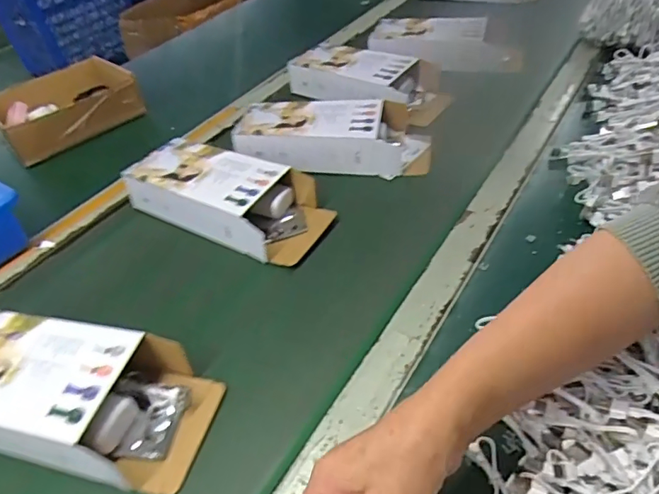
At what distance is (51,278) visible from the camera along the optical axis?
0.58 metres

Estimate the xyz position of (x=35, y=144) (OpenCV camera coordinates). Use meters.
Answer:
(-0.445, -0.156, 0.756)

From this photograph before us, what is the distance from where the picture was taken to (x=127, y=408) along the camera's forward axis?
0.41 metres

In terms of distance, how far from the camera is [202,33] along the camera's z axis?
1.59 meters

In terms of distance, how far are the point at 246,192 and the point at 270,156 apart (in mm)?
118

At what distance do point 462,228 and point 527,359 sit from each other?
0.27 meters

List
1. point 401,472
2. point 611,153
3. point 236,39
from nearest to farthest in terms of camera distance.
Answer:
point 401,472
point 611,153
point 236,39

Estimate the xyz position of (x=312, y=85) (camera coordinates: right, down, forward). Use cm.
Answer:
(-2.7, -25.7, 78.4)

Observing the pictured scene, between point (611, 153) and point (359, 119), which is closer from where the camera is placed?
point (611, 153)

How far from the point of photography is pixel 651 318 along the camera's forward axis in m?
0.31

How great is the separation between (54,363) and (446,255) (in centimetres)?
37.3

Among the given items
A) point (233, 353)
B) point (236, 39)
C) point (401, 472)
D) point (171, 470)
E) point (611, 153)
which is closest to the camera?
point (401, 472)

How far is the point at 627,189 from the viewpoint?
1.590ft

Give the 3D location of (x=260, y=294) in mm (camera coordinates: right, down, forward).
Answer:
(-81, 55, 591)

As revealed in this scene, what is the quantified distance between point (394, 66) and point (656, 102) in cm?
35.9

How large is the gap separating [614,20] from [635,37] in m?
0.04

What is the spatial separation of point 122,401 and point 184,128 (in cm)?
168.0

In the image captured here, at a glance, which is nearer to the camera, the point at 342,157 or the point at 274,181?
the point at 274,181

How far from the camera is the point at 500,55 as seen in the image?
35.12 inches

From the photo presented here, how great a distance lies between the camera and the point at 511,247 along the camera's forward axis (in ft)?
1.68

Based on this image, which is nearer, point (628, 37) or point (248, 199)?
point (248, 199)

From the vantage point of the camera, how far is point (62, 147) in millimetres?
776

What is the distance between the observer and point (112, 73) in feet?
2.95
